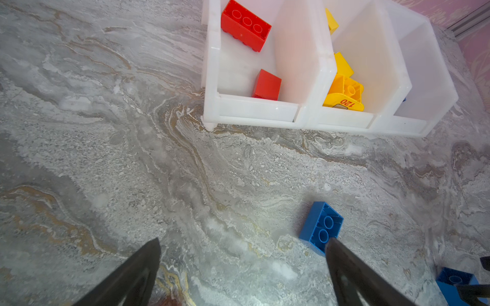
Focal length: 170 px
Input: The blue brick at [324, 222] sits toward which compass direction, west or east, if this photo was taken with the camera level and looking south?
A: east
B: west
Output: B: west
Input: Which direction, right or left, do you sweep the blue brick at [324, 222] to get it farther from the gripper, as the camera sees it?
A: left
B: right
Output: B: right
